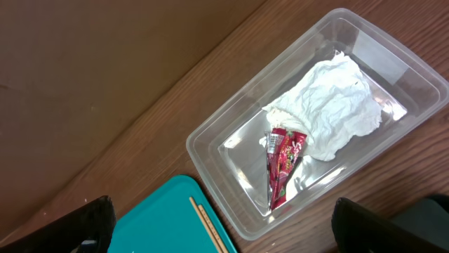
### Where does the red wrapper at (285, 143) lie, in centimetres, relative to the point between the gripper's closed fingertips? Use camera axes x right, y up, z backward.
(10.1, 0.6, -26.9)

